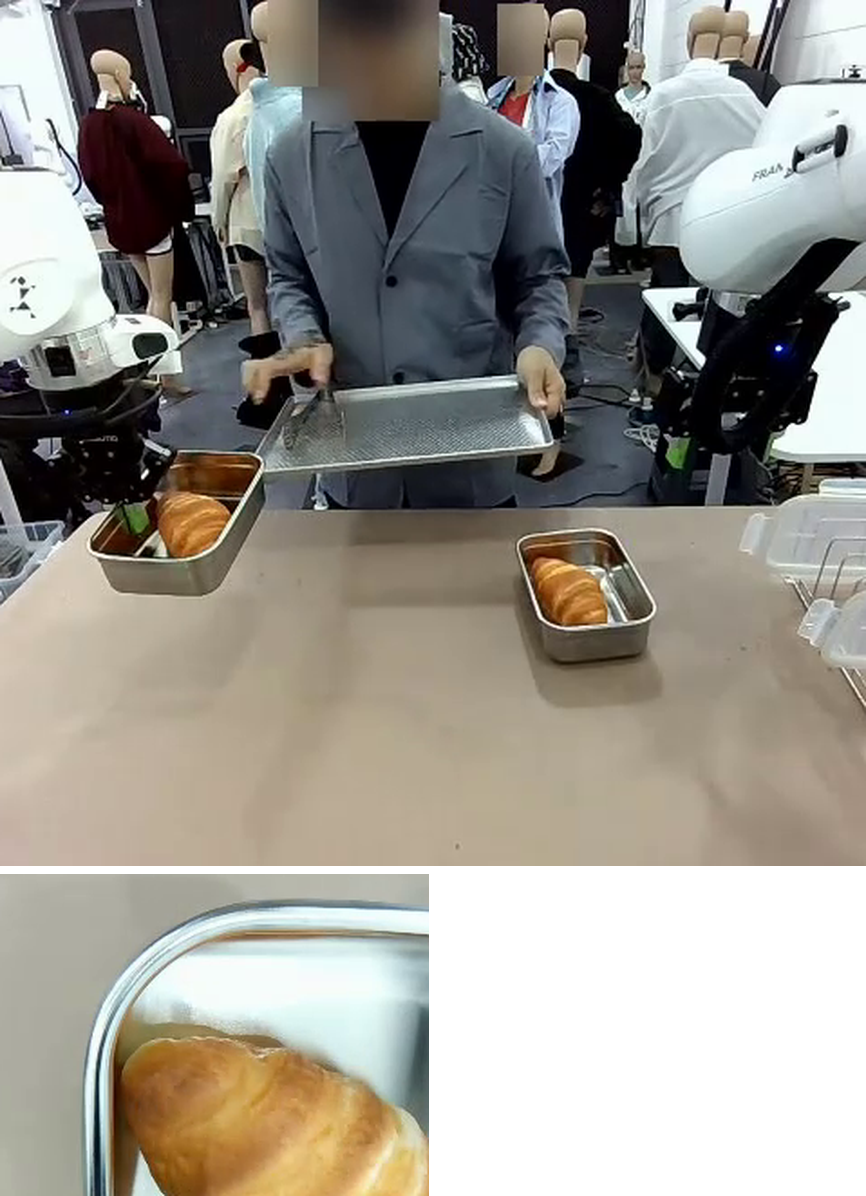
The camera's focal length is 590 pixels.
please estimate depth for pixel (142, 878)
Close to 0.289 m.
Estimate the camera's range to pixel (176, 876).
I'd estimate 0.292 m.
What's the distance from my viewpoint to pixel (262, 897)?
Looks like 0.303 m.
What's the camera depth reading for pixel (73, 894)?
Somewhere near 0.284 m.
